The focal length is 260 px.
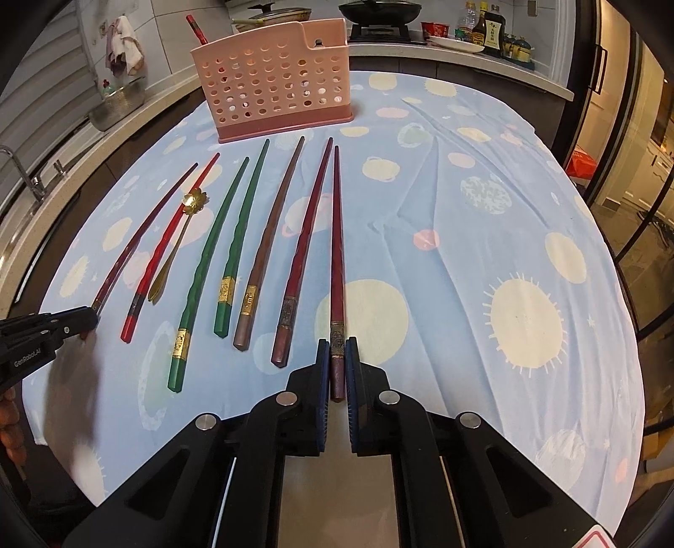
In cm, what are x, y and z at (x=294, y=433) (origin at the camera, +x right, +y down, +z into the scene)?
(-1.2, 4.0, 6.1)

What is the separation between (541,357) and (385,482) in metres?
0.113

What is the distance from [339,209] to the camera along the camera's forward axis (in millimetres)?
191

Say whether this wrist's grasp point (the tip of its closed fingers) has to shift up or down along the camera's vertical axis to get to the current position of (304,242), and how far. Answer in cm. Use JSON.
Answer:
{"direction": "up", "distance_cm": 6.4}

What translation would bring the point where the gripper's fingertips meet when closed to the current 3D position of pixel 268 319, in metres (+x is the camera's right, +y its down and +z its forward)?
(-0.042, -0.016, 0.018)

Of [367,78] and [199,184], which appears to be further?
[367,78]

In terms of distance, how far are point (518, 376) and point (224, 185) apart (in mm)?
285

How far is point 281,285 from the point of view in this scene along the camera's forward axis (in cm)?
15.9

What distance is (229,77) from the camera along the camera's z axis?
21.5 centimetres

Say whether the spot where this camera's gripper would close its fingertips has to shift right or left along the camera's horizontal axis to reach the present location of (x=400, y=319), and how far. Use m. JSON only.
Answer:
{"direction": "right", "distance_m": 0.033}

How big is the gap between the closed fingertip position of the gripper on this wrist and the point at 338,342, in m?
0.007

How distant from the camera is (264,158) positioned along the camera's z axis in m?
0.248

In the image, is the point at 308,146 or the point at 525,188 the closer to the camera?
the point at 525,188

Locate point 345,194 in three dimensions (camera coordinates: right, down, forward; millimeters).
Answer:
(5, -72, 202)

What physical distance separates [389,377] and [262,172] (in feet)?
0.706

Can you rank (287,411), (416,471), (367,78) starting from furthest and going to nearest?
(367,78) → (287,411) → (416,471)

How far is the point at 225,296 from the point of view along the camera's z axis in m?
0.154

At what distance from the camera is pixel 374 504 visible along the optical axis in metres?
0.089

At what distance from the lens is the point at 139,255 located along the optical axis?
0.191 metres

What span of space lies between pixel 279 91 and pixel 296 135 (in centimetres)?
6.3

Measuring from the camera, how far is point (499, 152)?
0.777 ft

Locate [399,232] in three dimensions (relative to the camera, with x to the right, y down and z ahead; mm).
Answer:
(42, -35, 175)

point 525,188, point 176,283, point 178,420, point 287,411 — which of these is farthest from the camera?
point 525,188

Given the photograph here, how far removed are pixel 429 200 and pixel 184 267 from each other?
0.200m

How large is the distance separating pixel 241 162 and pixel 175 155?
15.7cm

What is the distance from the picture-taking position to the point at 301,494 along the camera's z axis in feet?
0.307

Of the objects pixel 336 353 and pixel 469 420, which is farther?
pixel 336 353
